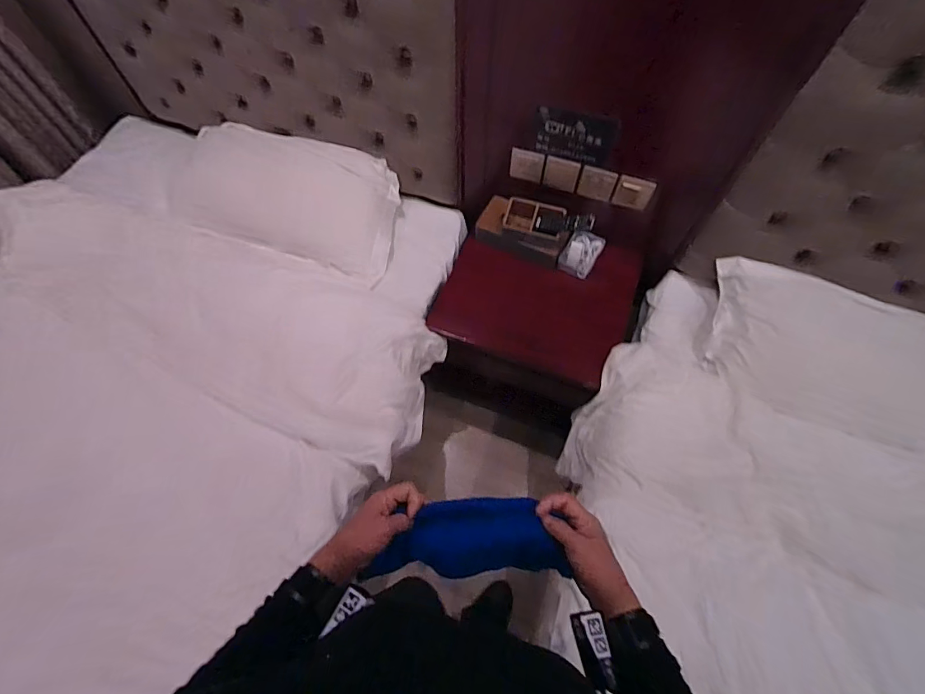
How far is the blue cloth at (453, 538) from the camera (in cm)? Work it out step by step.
Edges: (359, 574), (572, 572)
Physical size: about 28.0 cm
Size in the image = sqrt((572 - 359)^2 + (574 - 572)^2) = 213 px
Focal length: about 430 px
Distance from the camera = focal length * physical size / size in the image = 430 * 28.0 / 213 = 56.5 cm
